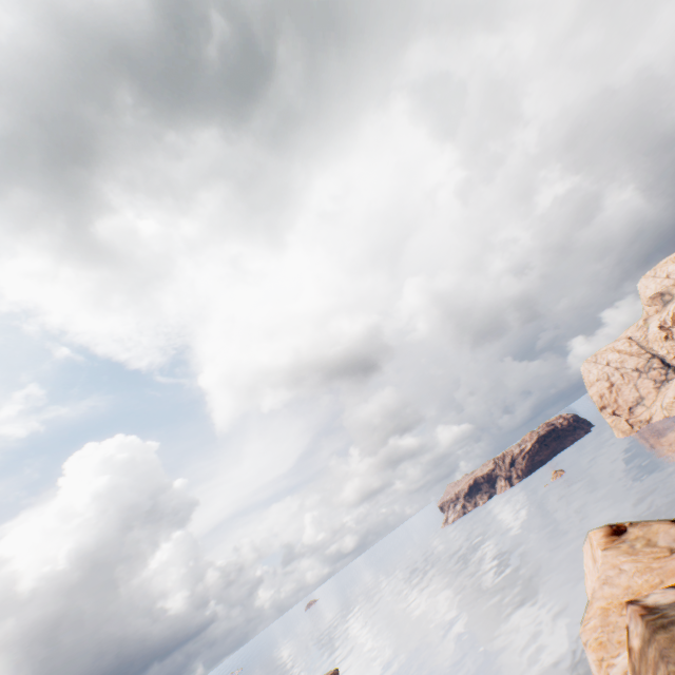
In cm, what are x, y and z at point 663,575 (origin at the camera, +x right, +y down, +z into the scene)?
(1274, 928, 1317)

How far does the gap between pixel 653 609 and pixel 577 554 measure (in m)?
85.4

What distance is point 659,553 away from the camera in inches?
582

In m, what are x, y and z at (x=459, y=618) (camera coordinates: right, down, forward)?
(27.77, 64.07, 76.94)

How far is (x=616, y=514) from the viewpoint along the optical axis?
72.3 metres

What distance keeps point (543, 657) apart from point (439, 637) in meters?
35.1

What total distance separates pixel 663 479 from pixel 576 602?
38479 millimetres

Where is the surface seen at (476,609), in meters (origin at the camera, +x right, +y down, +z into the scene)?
(31.03, 60.75, 75.50)

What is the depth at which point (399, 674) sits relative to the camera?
71.8 metres

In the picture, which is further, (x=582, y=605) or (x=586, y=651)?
(x=582, y=605)

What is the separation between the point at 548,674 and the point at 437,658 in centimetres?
3117

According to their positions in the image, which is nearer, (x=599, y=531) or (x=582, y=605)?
(x=599, y=531)

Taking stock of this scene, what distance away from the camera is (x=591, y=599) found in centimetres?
1536

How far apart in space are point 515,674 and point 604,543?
4969cm

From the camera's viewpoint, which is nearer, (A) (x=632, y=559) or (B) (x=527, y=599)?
(A) (x=632, y=559)

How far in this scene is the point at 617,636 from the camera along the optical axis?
12.7 meters

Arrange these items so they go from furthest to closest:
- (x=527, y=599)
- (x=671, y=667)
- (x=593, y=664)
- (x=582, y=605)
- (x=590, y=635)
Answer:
(x=527, y=599)
(x=582, y=605)
(x=590, y=635)
(x=593, y=664)
(x=671, y=667)

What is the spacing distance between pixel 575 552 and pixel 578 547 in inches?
55.2

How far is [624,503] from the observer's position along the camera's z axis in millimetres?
74062

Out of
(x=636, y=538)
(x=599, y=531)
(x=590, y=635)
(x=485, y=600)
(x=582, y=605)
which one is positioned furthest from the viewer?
(x=485, y=600)

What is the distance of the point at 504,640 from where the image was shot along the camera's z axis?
57625mm

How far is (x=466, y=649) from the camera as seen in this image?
6316 centimetres

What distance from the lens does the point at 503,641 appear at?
5756 centimetres
